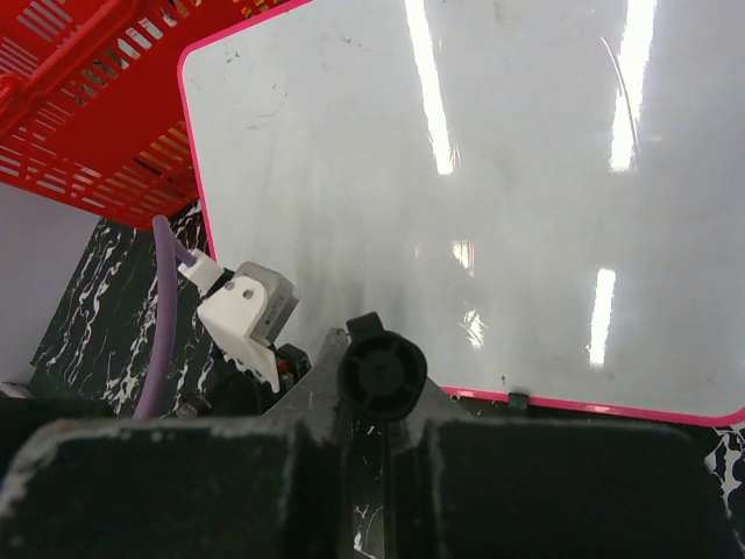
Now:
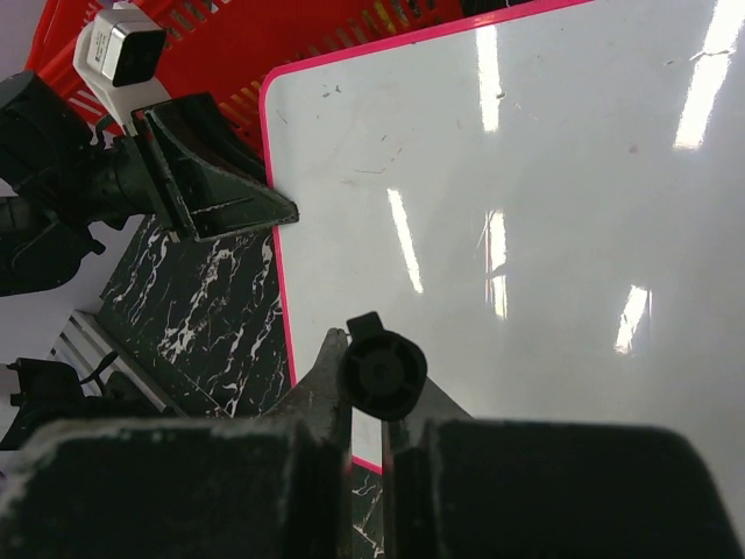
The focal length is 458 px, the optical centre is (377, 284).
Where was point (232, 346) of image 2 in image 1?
[178, 384]
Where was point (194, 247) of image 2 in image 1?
[129, 296]
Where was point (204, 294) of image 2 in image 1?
[143, 339]
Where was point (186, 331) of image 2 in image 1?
[129, 379]
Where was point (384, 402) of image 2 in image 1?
on the gripper
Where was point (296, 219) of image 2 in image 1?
moved
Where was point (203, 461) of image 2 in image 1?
on the gripper
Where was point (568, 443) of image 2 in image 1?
on the gripper
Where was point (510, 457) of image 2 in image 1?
on the gripper
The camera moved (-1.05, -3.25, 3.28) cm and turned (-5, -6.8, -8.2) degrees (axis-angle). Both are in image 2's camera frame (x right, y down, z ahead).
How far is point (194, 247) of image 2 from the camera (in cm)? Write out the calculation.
Same point in image 1: (129, 296)
Lens distortion: small
Corrected for the turn = (129, 296) rotated by (5, 6.8, 8.2) degrees = (198, 226)
Parallax in y = 226 − 247 = -21 px
Pixels from centre = 226 − 284 = -58 px
Depth = (focal length × move down − pixels from centre × move ahead) / parallax = (458 × (-3.25) − (-58) × 3.28) / (-21) = (-1488.5 − (-190.24)) / (-21) = -1298.26 / (-21) = 61.8 cm
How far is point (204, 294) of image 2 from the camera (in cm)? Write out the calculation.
Same point in image 1: (143, 339)
Lens distortion: small
Corrected for the turn = (143, 339) rotated by (5, 6.8, 8.2) degrees = (206, 269)
Parallax in y = 269 − 294 = -25 px
Pixels from centre = 269 − 284 = -15 px
Depth = (focal length × move down − pixels from centre × move ahead) / parallax = (458 × (-3.25) − (-15) × 3.28) / (-25) = (-1488.5 − (-49.2)) / (-25) = -1439.3 / (-25) = 57.6 cm
